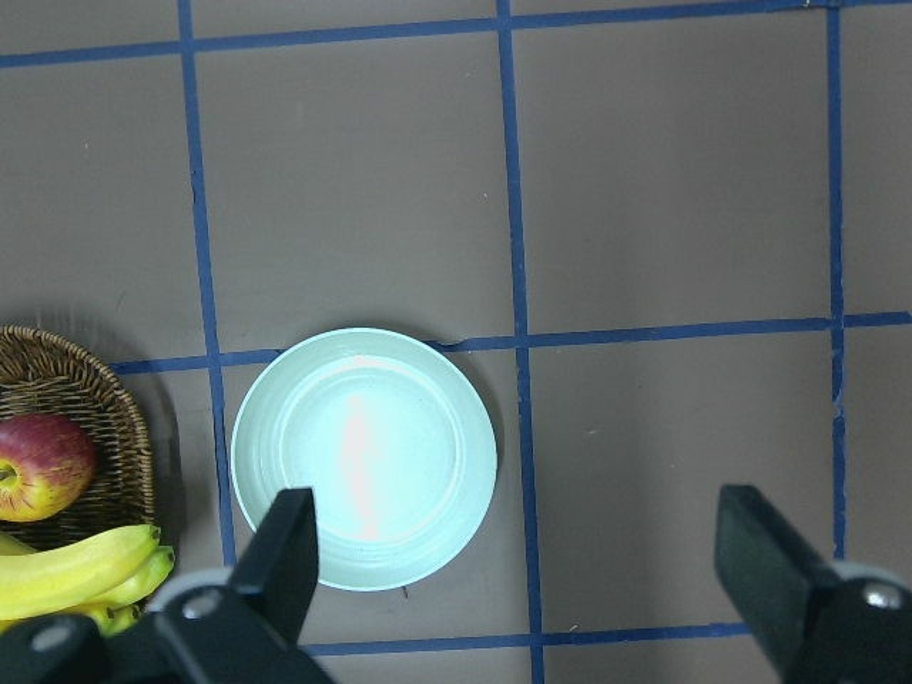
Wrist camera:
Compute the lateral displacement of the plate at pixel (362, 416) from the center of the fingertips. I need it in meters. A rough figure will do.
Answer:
0.10 m left
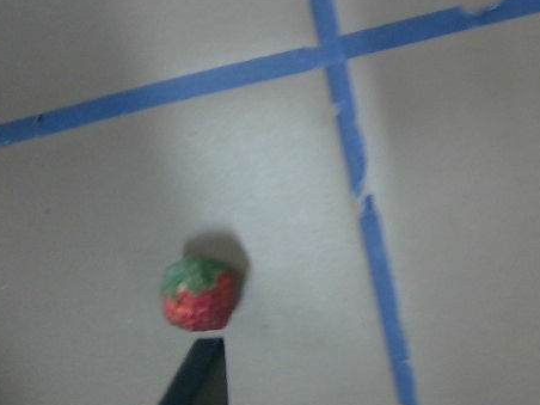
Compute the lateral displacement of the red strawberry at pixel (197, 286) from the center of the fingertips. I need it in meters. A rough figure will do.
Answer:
0.08 m left
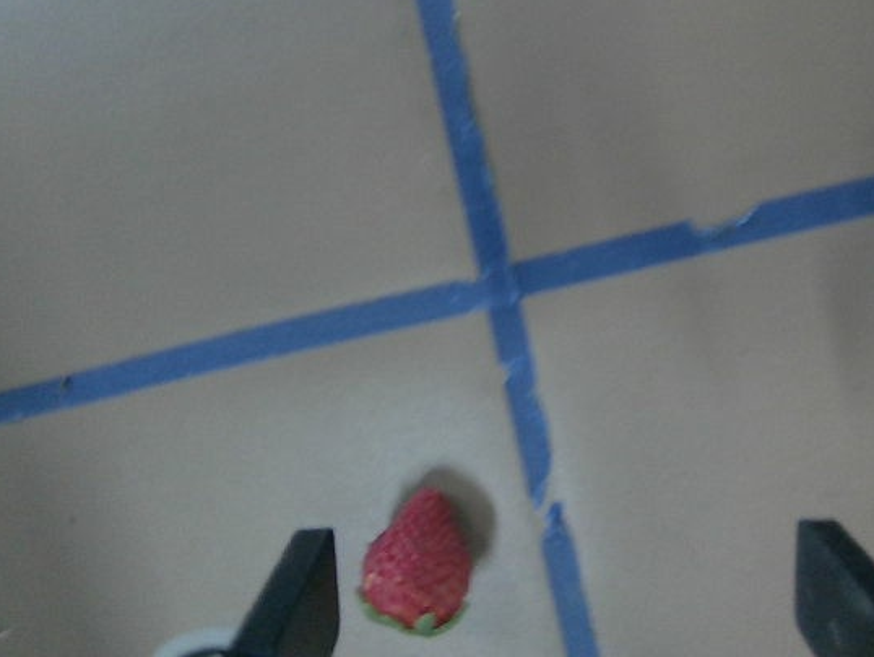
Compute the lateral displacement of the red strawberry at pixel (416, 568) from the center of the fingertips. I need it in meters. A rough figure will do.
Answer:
0.04 m left
